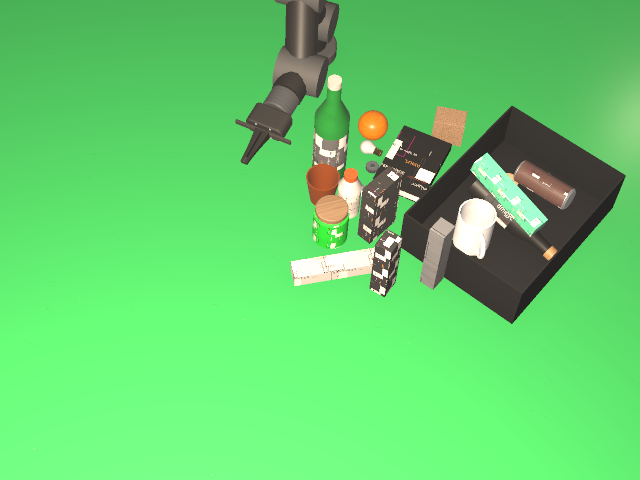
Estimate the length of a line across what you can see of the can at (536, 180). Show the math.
Actual size ≈ 14.0 cm
Edges: (517, 168), (571, 201)
Size in the image = √((571 − 517)² + (201 − 168)²) = 63 px
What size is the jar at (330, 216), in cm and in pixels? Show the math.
Actual size ≈ 11.8 cm
Edges: (329, 248), (332, 195)
Size in the image = √((332 − 329)² + (248 − 195)²) = 53 px
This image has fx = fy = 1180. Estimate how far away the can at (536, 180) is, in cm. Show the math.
Depth = focal length × actual size ÷ size in the image = 1180 × 14.0 ÷ 63 = 262.2 cm
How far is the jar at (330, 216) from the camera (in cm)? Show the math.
Depth = focal length × actual size ÷ size in the image = 1180 × 11.8 ÷ 53 = 262.7 cm
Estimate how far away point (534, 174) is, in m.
2.609
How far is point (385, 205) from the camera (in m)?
2.511
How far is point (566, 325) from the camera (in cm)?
248.3
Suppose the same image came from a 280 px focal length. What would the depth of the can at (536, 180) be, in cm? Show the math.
Depth = focal length × actual size ÷ size in the image = 280 × 14.0 ÷ 63 = 62.2 cm
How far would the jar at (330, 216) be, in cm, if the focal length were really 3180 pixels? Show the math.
Depth = focal length × actual size ÷ size in the image = 3180 × 11.8 ÷ 53 = 708.0 cm
